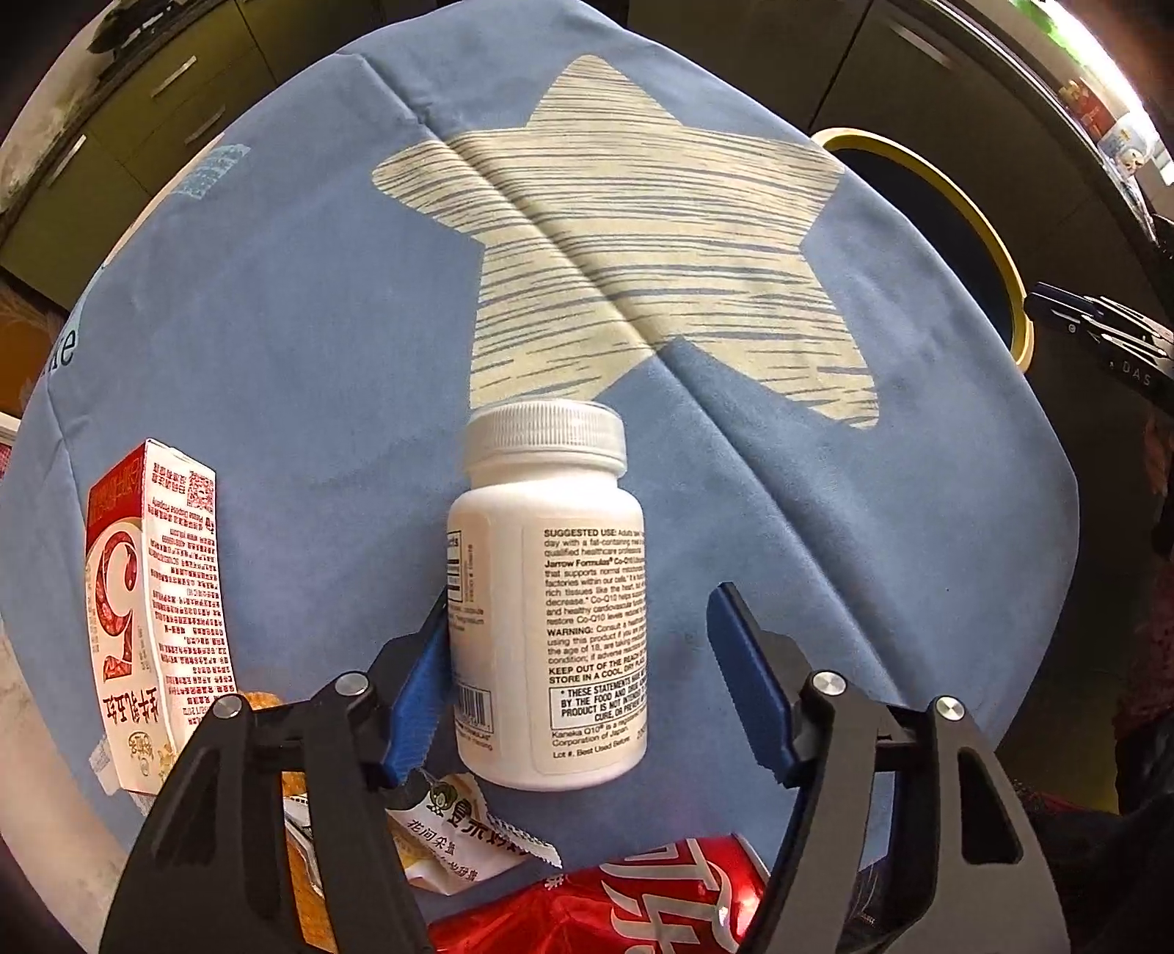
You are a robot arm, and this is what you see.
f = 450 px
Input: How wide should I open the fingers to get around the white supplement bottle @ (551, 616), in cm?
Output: 4.4cm
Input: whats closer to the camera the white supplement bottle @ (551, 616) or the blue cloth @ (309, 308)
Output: The white supplement bottle
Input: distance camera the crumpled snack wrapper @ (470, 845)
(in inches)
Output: 3.7in
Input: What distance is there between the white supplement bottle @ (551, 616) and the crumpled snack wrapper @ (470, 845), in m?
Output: 0.081m
